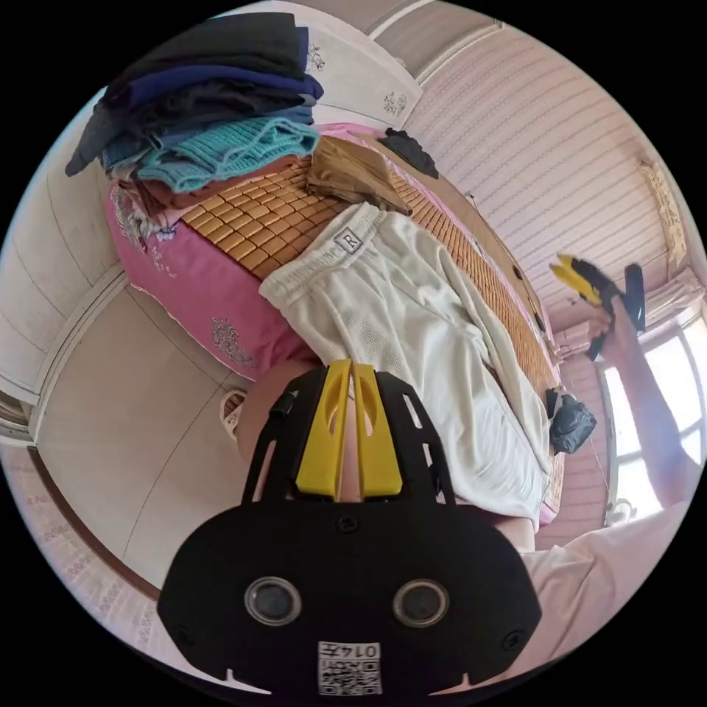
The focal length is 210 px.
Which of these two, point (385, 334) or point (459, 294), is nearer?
point (385, 334)

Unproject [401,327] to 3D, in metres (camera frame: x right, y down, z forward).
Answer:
(0.068, -0.049, 0.304)

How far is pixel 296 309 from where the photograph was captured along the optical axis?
228 mm

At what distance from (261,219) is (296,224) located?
5.7cm

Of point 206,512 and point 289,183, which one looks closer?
point 289,183

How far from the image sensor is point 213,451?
1.678ft

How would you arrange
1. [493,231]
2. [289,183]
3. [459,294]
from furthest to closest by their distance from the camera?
[493,231]
[459,294]
[289,183]

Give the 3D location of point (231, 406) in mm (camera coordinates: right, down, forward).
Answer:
(-379, 141, 560)

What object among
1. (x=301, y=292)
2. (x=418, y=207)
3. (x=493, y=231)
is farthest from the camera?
(x=493, y=231)

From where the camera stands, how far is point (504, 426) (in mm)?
390

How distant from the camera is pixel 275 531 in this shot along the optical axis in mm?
42

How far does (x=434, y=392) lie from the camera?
0.306 m

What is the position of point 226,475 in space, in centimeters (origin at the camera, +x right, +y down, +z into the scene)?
(-39.8, 35.5, 50.8)

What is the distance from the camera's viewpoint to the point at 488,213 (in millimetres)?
1270

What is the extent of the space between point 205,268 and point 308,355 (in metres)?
0.189

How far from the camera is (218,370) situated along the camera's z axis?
590mm

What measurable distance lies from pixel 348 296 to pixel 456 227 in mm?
780

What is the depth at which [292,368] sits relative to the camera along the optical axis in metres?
0.236

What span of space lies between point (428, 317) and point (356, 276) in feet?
0.468

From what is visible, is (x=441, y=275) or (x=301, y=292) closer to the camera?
(x=301, y=292)

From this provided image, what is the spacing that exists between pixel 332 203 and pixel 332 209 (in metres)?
0.019

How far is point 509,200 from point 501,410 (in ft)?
5.978

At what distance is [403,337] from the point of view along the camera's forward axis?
0.986 feet
